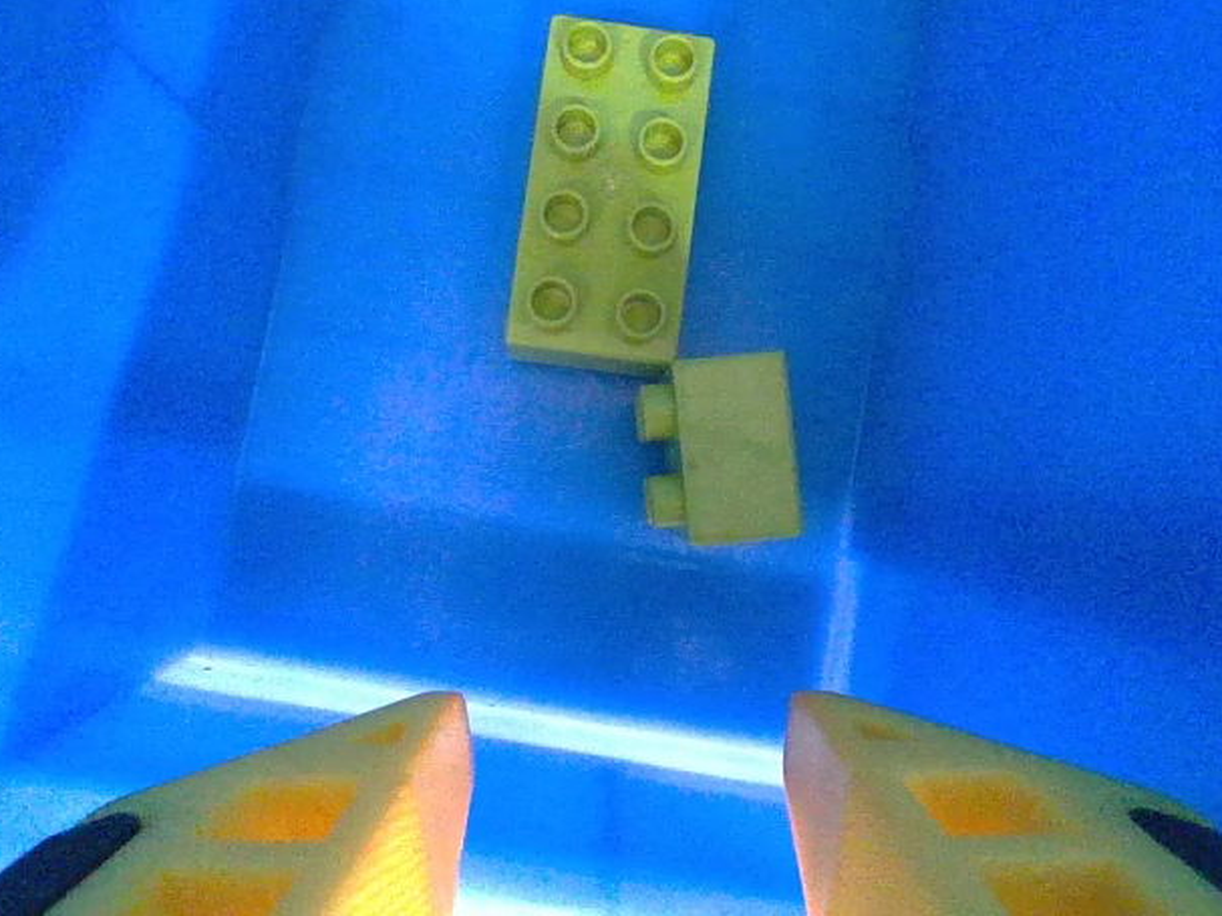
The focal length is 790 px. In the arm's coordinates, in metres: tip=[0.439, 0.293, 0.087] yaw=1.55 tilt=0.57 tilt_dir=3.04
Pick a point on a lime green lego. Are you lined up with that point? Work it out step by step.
Lime green lego: at (602, 256)
Spot straight below the gripper: (609, 646)
Gap right in the picture: about -0.002 m
Gap up in the picture: about 0.074 m
Picture right, in the arm's axes = (cos(yaw), sin(yaw)) = (cos(1.55), sin(1.55)) = (0.021, 1.000)
Picture up, in the arm's axes = (-sin(yaw), cos(yaw)) = (-1.000, 0.021)
Move = gap right * picture right + gap up * picture up = -0.002 * (0.021, 1.000) + 0.074 * (-1.000, 0.021) = (-0.074, 0.000) m
Target = tip + move = (0.439, 0.293) + (-0.074, 0.000) = (0.365, 0.293) m
Length of the move = sqrt((-0.074)^2 + 0.000^2) = 0.074 m
Lined up (within 0.02 m)? 0.074 >= 0.02, so no
